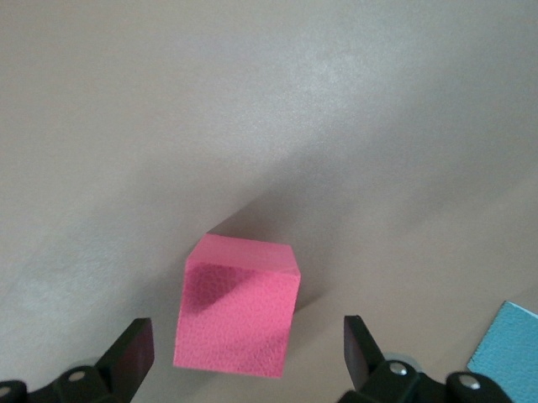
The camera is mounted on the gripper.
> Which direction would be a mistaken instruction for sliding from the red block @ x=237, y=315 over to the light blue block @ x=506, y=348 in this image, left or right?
left
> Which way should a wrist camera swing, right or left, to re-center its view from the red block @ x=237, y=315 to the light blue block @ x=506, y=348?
right
